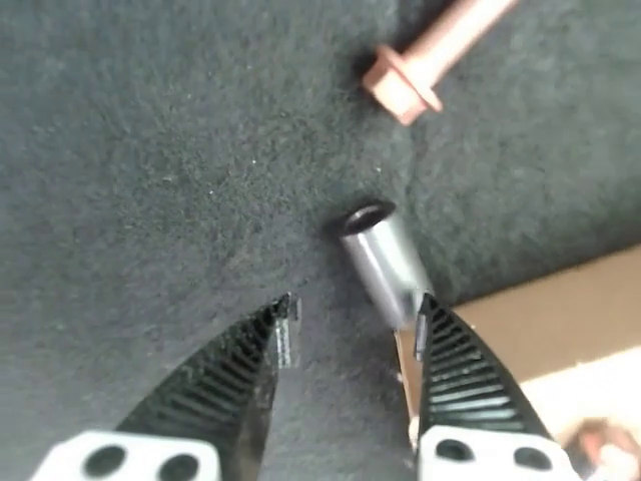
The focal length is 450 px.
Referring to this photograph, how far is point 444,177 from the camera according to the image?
150 millimetres

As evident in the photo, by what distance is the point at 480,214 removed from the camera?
0.512 feet

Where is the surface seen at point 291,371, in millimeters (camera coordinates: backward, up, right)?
(-180, -54, -9)

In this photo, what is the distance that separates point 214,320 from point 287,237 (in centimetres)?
4.4

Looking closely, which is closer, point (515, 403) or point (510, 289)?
point (515, 403)

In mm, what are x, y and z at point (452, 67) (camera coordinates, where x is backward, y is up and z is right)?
(-136, 50, 41)

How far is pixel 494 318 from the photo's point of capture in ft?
0.523

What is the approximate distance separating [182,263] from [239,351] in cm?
6.4

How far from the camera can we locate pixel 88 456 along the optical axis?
0.074 metres

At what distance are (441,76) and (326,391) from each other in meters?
0.126

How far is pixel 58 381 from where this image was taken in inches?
7.03

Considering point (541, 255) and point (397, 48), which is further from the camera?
point (541, 255)

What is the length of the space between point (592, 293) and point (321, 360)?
99 mm

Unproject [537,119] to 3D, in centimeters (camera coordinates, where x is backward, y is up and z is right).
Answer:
(-14.4, 3.6, 7.0)

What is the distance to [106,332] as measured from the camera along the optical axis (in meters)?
0.170

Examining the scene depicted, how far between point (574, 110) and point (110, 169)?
0.484ft

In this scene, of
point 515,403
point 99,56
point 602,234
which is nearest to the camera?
point 515,403

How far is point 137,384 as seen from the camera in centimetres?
18.1

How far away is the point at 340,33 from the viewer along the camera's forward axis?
132mm

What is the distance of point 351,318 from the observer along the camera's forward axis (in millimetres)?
171

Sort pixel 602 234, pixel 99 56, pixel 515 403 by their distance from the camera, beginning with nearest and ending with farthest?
pixel 515 403 → pixel 99 56 → pixel 602 234

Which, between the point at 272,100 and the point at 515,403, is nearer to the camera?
the point at 515,403

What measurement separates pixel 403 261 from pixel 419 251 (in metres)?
0.018
